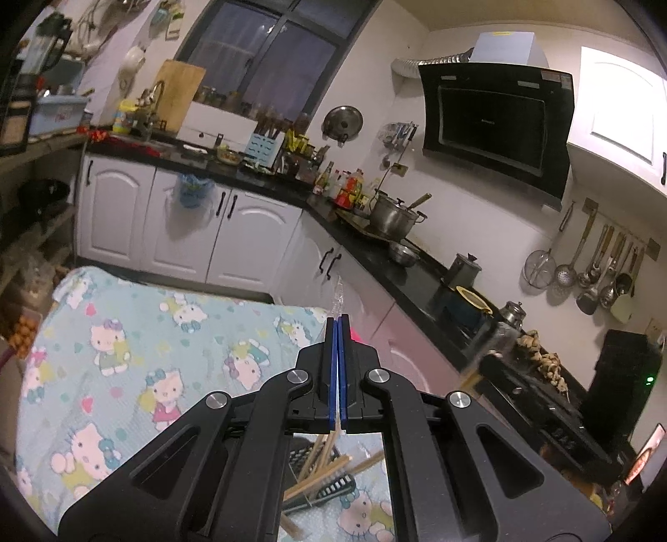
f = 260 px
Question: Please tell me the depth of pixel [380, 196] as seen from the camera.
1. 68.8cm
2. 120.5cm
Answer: 2. 120.5cm

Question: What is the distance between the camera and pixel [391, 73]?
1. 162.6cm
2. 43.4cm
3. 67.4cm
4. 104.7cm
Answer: 1. 162.6cm

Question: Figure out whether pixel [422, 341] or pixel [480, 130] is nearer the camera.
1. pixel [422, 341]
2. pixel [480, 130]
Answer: 1. pixel [422, 341]

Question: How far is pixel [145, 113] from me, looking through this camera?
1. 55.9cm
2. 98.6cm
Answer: 2. 98.6cm

